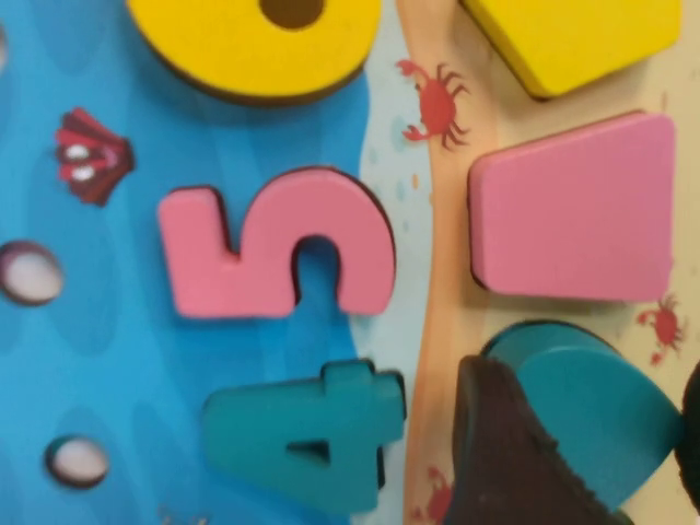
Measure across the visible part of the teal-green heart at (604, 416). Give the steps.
Physical size ≈ 3.5 cm
Opposite edges: (519, 324), (655, 471)
Size in pixels = √((655 − 519)² + (471 − 324)²) = 200 px
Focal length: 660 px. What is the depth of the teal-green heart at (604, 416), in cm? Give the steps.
Distance = focal length × physical size ÷ size in pixels = 660 × 3.5 ÷ 200 = 11.6 cm
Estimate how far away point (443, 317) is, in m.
0.12
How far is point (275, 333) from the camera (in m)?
0.12
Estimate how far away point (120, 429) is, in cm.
12.5
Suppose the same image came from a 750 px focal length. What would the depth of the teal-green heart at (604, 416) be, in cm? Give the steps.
Distance = focal length × physical size ÷ size in pixels = 750 × 3.5 ÷ 200 = 13.1 cm
